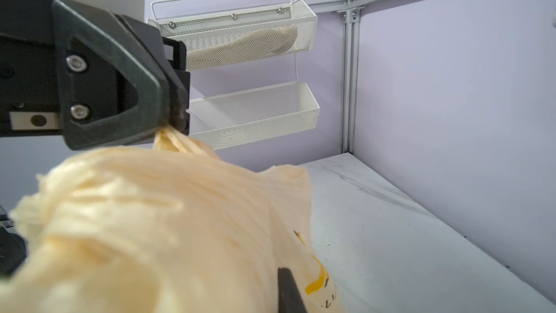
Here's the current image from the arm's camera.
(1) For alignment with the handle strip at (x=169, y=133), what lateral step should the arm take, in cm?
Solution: Roughly 3.5 centimeters to the left for the handle strip at (x=169, y=133).
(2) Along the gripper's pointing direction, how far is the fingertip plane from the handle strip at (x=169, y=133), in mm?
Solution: It's 14 millimeters.
